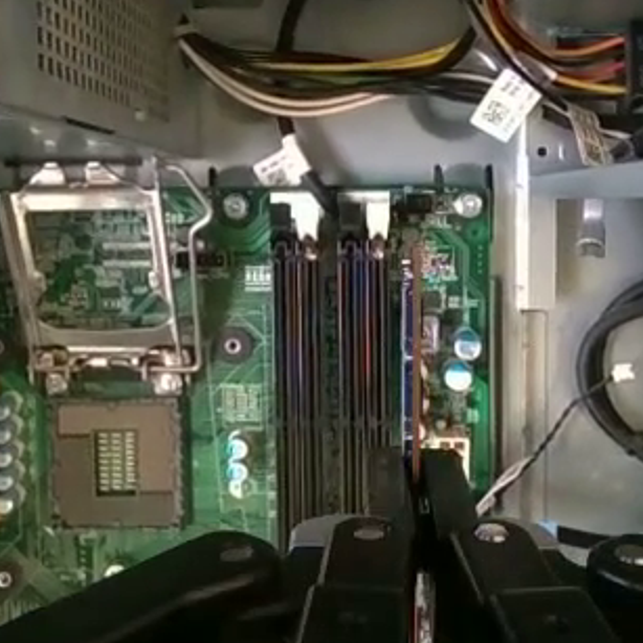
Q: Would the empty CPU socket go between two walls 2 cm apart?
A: No
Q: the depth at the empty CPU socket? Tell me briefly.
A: Maybe 25.9 cm.
